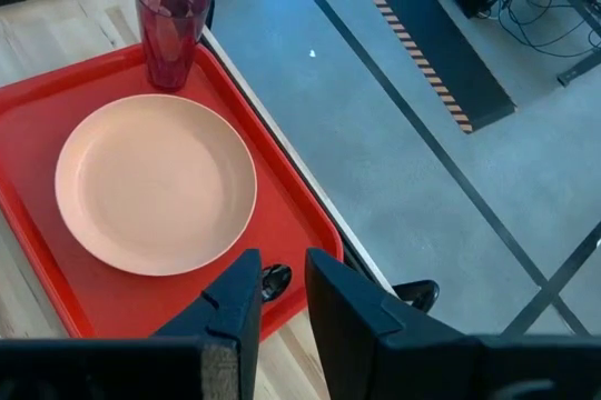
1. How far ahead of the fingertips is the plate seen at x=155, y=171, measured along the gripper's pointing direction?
About 38.2 centimetres, forward only.
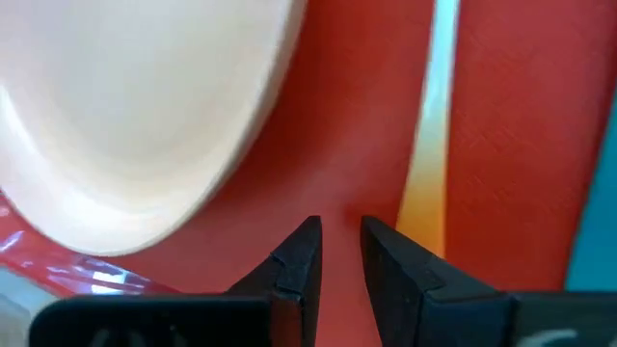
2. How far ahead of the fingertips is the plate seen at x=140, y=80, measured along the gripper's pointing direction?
About 6.5 centimetres, forward only.
